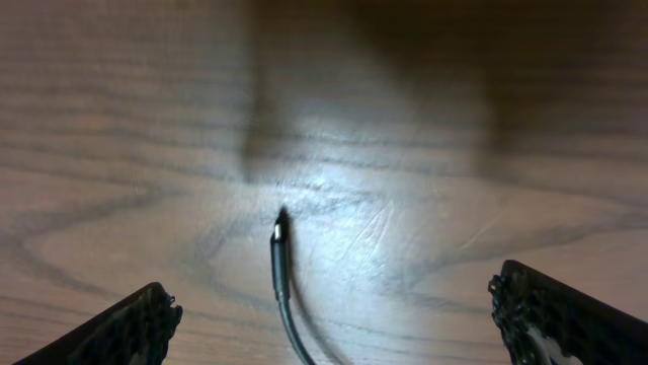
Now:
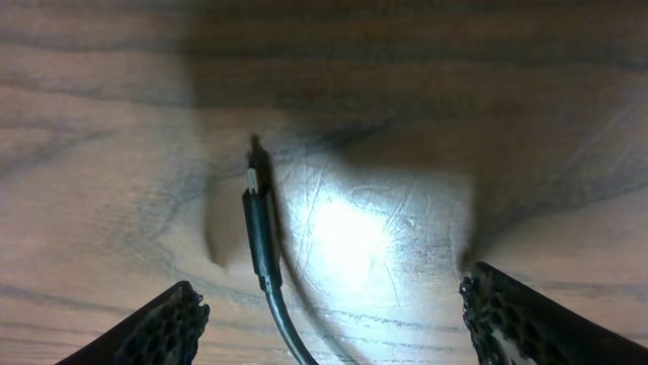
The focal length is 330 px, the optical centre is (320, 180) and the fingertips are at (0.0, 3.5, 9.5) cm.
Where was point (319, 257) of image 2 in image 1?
[315, 280]
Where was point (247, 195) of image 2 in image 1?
[273, 239]
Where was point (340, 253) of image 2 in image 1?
[330, 279]
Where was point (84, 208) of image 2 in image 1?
[159, 237]
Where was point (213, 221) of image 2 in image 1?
[247, 252]
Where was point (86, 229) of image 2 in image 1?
[157, 251]
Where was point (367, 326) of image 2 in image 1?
[346, 332]
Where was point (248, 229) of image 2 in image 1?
[272, 261]
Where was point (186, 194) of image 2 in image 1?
[231, 233]
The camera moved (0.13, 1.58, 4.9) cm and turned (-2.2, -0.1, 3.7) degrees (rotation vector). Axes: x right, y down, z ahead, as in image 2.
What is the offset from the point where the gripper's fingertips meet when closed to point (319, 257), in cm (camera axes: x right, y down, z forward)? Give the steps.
Same point in image 1: (315, 280)
Lens distortion: small
Corrected for the turn = (315, 280) rotated by (2.2, 0.1, -3.7) degrees = (322, 266)
Parallax in y = 266 - 257 = 9 px, too small to triangulate
Depth ≈ 10.1 cm
Right of the camera = (x - centre x) · depth / focal length = (319 - 320) · 10.1 / 330 = 0.0 cm
Down from the camera = (y - centre y) · depth / focal length = (257 - 180) · 10.1 / 330 = 2.4 cm
Offset = (right, down, depth) - fingertips = (0.0, 2.4, 10.1) - (0.0, 3.5, 9.5) = (0.0, -1.1, 0.6) cm
Between the fingers? maybe
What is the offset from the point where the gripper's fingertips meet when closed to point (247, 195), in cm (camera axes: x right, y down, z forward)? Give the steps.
Same point in image 1: (273, 239)
Lens distortion: small
Corrected for the turn = (273, 239) rotated by (2.2, 0.1, -3.7) degrees = (277, 229)
Parallax in y = 229 - 195 = 34 px
Pixels from centre = 229 - 180 = 49 px
Depth = (focal length · move down - pixels from centre · move ahead) / parallax = (330 · 1.58 - 49 · 4.9) / 34 = (521.4 - 240.1) / 34 = 281.3 / 34 = 8.3 cm
Right of the camera = (x - centre x) · depth / focal length = (247 - 320) · 8.3 / 330 = -1.8 cm
Down from the camera = (y - centre y) · depth / focal length = (195 - 180) · 8.3 / 330 = 0.4 cm
Offset = (right, down, depth) - fingertips = (-1.8, 0.4, 8.3) - (0.0, 3.5, 9.5) = (-1.8, -3.1, -1.2) cm
Between the fingers? no
